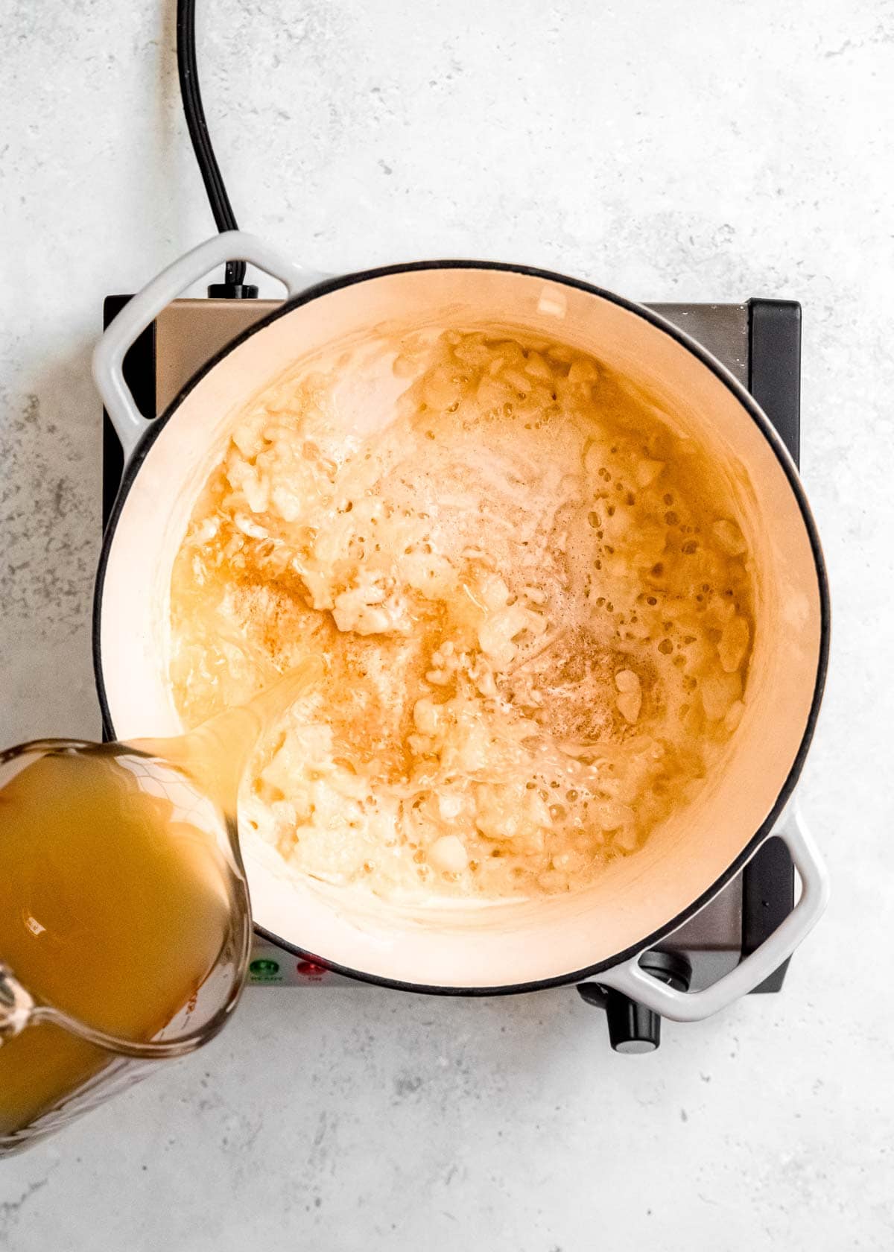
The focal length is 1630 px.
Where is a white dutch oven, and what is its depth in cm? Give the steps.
Pixel: (682, 841)
Edge pixels: (182, 258), (770, 972)
Size in the image = sqrt((770 - 182)^2 + (972 - 258)^2) = 925 px
Real size ≈ 33.6 cm
Depth = focal length * real size / size in the image = 1630 * 33.6 / 925 = 59.2 cm
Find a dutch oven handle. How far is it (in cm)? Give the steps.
Pixel: (752, 963)
Edge pixels: (654, 1010), (824, 868)
Size in the image = sqrt((824 - 654)^2 + (1010 - 868)^2) = 222 px
Real size ≈ 7.7 cm
Depth = focal length * real size / size in the image = 1630 * 7.7 / 222 = 56.5 cm
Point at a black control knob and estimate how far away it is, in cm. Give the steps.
Pixel: (634, 1014)
Edge pixels: (609, 1038), (680, 954)
Size in the image = sqrt((680 - 609)^2 + (1038 - 954)^2) = 110 px
Real size ≈ 4.2 cm
Depth = focal length * real size / size in the image = 1630 * 4.2 / 110 = 62.2 cm
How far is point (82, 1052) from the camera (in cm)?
44.4
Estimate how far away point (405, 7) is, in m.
0.687
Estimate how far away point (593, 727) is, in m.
0.648
